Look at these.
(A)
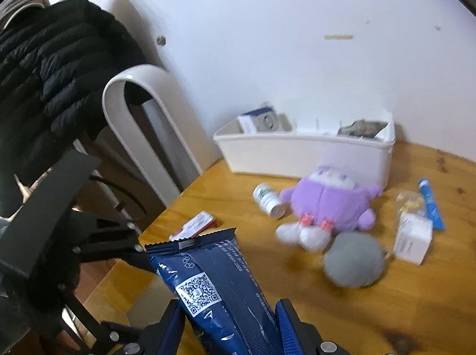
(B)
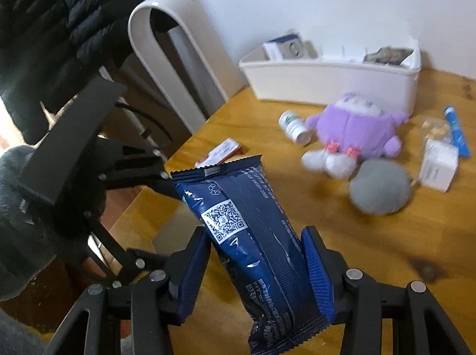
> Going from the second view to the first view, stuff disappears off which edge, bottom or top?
bottom
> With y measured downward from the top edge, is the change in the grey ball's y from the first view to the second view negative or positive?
negative
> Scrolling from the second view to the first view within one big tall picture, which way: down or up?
up
